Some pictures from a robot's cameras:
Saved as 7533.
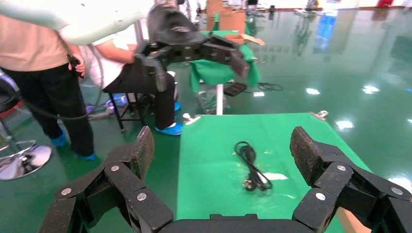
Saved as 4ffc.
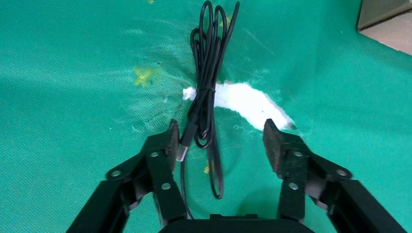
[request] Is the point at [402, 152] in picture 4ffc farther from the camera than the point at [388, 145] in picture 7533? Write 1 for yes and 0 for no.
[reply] 0
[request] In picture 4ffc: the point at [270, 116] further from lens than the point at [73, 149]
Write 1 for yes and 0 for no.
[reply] 1
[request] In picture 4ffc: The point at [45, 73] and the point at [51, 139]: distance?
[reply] 0.05 m
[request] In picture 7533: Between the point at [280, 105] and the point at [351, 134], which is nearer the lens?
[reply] the point at [351, 134]
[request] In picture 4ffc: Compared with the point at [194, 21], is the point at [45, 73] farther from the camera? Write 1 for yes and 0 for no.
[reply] 0
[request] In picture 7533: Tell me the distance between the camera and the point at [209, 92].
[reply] 2.64 m
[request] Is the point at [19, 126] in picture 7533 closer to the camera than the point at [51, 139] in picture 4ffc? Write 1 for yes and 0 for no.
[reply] 0
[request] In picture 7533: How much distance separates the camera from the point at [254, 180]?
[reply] 0.61 m
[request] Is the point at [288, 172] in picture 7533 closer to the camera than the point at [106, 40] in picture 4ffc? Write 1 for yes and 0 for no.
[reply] 0
